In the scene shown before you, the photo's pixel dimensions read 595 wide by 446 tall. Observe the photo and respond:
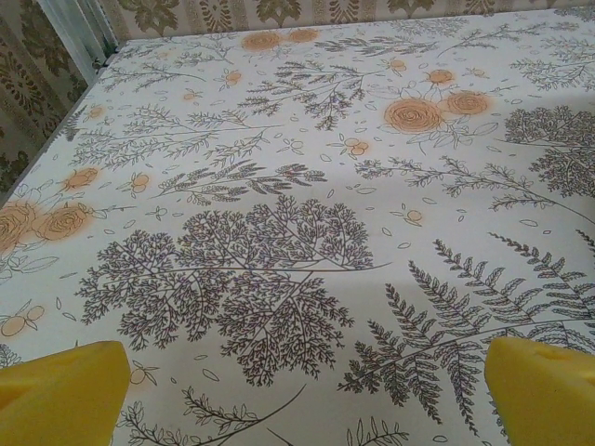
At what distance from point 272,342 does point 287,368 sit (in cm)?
1.4

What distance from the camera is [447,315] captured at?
163 millimetres

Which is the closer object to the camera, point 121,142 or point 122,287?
point 122,287

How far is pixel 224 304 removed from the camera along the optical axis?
7.00 inches

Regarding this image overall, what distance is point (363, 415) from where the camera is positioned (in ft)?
0.464

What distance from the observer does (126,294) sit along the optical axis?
0.613 ft

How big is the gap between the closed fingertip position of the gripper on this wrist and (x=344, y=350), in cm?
7.0

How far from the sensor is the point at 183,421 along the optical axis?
0.146 m

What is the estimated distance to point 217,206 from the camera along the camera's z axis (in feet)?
0.719

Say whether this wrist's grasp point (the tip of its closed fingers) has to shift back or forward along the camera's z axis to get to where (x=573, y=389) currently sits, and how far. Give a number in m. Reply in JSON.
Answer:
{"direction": "back", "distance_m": 0.028}

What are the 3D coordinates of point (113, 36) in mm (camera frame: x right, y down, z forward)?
(-217, -217, 415)

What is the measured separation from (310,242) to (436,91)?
16.5cm

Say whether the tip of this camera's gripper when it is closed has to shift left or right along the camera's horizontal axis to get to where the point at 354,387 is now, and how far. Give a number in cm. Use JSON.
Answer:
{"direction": "right", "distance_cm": 2.0}

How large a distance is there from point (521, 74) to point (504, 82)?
0.017m

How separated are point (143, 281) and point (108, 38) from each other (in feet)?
1.168

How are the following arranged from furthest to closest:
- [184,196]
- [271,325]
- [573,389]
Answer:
1. [184,196]
2. [271,325]
3. [573,389]

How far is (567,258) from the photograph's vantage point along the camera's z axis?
0.175m

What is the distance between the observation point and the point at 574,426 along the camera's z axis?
6.6cm

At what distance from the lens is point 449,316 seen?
0.534ft

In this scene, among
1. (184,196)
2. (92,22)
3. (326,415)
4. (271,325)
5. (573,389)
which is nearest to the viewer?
(573,389)

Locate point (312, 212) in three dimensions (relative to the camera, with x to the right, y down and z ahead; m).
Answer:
(0.007, -0.006, 0.209)

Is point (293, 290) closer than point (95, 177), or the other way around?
point (293, 290)

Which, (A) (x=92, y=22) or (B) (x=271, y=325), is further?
(A) (x=92, y=22)

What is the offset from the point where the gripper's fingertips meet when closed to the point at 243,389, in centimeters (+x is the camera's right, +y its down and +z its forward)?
(-2.6, 3.6, 5.8)

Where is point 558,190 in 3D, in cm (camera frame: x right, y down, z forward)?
(14.5, -1.8, 20.1)

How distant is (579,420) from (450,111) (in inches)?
9.01

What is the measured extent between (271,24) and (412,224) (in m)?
0.316
